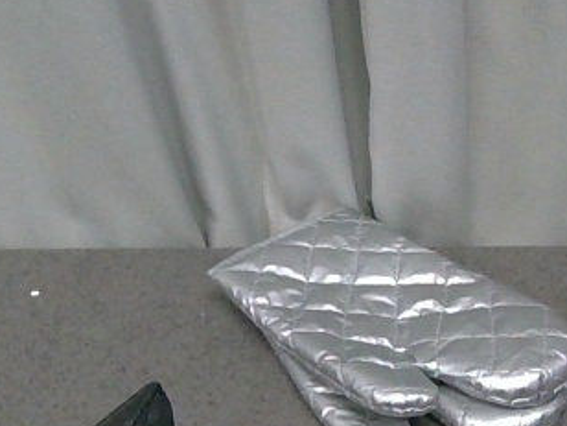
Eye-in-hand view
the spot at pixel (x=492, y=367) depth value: 18 inches
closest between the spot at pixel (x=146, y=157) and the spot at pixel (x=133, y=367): the spot at pixel (x=133, y=367)
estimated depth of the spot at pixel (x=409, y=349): 20 inches
